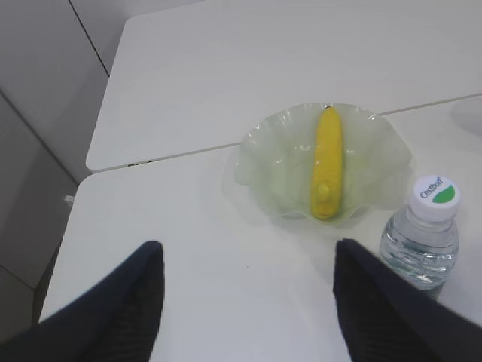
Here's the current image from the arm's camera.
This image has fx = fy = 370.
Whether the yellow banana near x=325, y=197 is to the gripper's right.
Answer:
yes
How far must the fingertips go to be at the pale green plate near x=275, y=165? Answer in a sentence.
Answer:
The pale green plate lies roughly 42.1 centimetres from the fingertips.
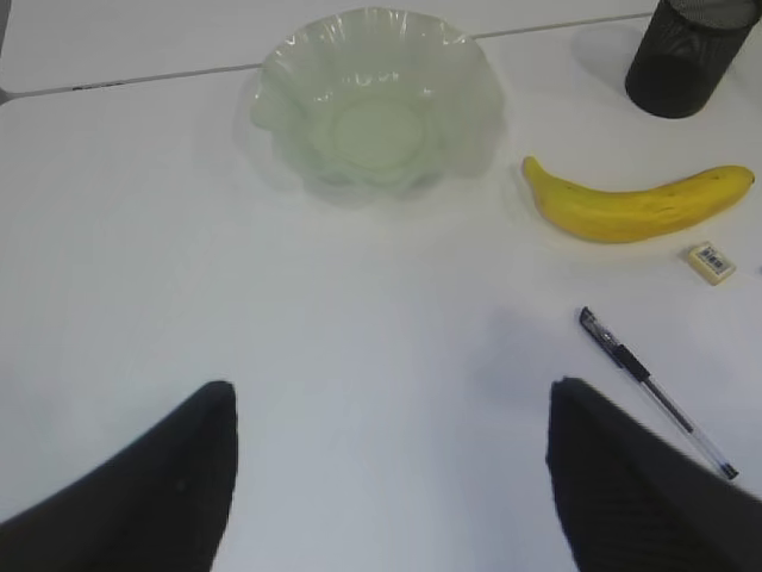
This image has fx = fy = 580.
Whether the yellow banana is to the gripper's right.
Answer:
yes
